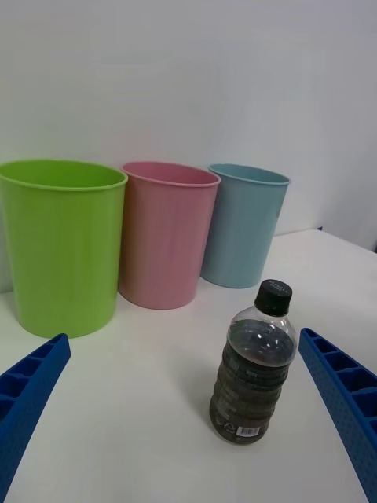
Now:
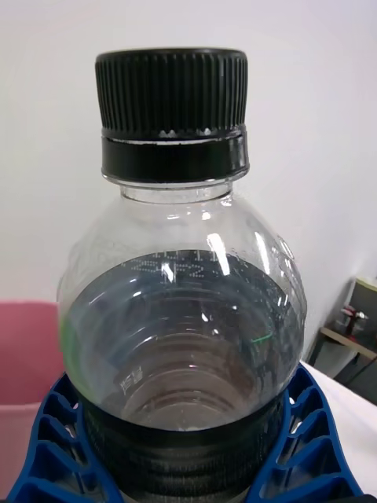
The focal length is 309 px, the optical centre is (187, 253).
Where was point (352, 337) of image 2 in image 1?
out of view
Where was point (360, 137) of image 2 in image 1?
out of view
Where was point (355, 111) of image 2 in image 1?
out of view
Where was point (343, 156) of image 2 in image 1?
out of view
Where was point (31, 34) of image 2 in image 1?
out of view
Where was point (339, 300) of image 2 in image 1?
out of view
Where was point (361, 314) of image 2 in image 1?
out of view
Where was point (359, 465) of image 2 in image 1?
out of view
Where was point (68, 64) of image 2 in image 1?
out of view
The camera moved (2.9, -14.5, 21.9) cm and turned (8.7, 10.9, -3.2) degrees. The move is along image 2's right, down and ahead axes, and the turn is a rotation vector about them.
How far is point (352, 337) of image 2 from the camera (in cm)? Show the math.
Same point in image 1: out of view, so can't triangulate
Depth ~ 141.2 cm
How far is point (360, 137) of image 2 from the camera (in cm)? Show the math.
Same point in image 1: out of view, so can't triangulate
Depth ~ 81.5 cm
